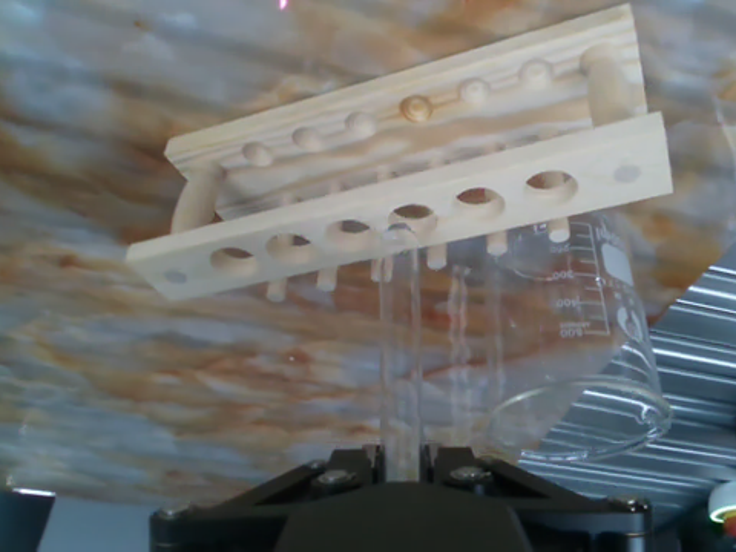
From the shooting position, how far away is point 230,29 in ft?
1.039

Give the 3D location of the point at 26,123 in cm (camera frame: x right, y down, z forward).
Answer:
(-17.5, -7.9, 37.2)

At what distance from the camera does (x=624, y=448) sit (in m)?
0.372

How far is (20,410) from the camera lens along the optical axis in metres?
0.659

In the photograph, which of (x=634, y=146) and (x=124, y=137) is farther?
(x=124, y=137)

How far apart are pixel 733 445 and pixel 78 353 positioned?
595 mm

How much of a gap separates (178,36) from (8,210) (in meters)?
0.181

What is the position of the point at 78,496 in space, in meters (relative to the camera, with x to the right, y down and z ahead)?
(-0.338, 0.258, 0.844)

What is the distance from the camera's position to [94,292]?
49.5 centimetres

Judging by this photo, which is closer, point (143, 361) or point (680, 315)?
point (680, 315)

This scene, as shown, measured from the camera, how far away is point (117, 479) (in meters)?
0.794

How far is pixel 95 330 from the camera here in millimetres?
538

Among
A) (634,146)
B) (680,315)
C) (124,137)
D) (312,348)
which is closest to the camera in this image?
(634,146)

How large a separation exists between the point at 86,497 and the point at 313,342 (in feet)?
1.559

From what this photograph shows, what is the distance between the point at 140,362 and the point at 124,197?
0.667ft

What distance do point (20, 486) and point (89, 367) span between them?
33.7 centimetres

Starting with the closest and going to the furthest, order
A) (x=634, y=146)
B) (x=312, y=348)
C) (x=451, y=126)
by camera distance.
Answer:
(x=634, y=146) < (x=451, y=126) < (x=312, y=348)

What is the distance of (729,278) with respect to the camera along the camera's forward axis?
0.441 meters

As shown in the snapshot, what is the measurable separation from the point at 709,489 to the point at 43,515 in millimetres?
945

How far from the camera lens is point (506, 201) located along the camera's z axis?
0.275 metres

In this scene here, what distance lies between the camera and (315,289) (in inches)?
18.84

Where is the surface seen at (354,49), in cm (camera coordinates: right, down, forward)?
(-0.6, -10.4, 32.0)

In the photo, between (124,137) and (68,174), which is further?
(68,174)
